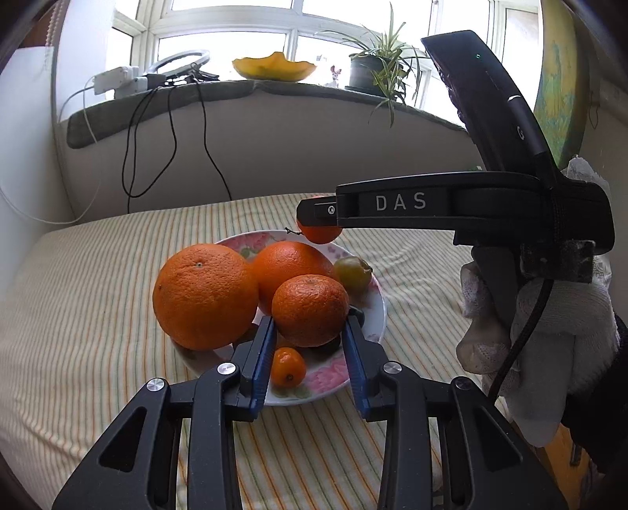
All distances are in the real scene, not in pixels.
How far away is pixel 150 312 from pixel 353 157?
1.722ft

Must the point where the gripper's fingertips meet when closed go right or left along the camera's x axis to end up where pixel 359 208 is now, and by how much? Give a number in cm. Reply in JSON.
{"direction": "right", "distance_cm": 2.0}

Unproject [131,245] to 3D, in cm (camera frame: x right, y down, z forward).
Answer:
(-23.2, -2.0, 25.1)

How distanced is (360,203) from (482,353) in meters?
0.093

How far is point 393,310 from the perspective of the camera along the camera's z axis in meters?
0.226

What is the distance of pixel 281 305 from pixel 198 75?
2.146 feet

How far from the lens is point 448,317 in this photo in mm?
225

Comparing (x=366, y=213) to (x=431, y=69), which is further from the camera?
(x=431, y=69)

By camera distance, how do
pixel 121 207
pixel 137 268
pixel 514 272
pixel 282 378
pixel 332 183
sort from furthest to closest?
pixel 332 183 > pixel 121 207 > pixel 137 268 > pixel 282 378 > pixel 514 272

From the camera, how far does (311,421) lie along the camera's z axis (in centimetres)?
14.0

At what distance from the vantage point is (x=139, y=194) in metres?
0.390

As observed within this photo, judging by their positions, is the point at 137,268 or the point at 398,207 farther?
the point at 137,268

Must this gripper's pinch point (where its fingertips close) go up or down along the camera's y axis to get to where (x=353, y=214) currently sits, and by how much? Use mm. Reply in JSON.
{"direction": "up", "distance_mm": 54}

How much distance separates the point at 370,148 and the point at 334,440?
58.3 cm

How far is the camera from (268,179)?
50.7 centimetres

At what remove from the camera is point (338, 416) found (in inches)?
5.69

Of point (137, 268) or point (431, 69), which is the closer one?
point (137, 268)

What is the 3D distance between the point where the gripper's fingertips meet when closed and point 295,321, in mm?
26

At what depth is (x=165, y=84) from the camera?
34.8cm

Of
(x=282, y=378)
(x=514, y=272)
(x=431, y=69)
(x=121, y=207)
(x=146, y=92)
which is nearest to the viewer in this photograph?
(x=514, y=272)

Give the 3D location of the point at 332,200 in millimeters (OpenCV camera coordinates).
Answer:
(14, -35, 138)

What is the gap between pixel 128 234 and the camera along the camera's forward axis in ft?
0.874

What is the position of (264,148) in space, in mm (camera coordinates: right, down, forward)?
(-93, -232, 455)

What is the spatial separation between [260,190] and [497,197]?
51.0cm

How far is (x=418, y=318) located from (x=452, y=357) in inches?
2.17

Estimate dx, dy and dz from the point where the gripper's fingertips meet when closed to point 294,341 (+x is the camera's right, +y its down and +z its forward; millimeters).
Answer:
(-7, 4, -19)

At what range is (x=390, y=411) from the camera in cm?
6.4
